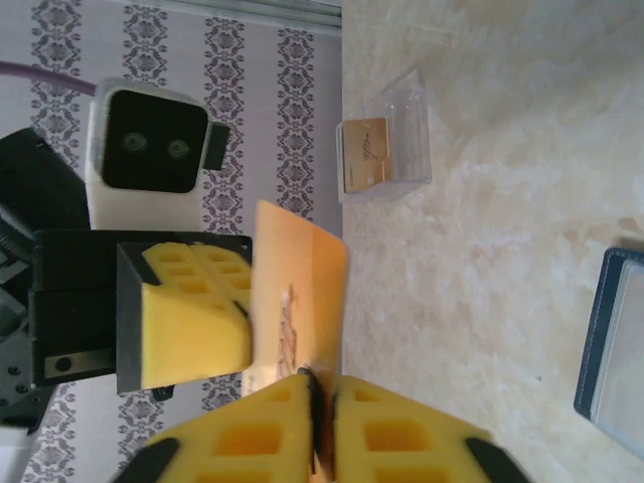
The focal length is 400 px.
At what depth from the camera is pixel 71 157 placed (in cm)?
63.8

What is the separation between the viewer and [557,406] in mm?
258

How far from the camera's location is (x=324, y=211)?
0.760 m

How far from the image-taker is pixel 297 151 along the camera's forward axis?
0.750 meters

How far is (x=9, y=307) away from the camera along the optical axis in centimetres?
22.2

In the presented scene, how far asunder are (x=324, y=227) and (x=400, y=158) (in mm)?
313

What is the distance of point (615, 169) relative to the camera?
0.727 feet

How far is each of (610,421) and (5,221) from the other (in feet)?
1.146

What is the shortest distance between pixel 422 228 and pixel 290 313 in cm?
35.0

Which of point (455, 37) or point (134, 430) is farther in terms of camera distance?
point (134, 430)

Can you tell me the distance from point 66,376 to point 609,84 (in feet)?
1.040

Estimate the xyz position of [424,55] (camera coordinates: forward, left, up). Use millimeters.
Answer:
(424, -110, 205)

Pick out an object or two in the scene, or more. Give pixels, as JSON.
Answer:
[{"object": "clear plastic box", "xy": [403, 125]}]

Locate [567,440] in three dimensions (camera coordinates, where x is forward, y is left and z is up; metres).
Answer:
(0.251, -0.157, -0.125)

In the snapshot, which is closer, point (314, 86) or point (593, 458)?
point (593, 458)

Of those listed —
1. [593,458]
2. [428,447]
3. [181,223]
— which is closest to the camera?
[428,447]

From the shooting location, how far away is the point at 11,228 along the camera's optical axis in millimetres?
206

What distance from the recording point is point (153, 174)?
171 mm
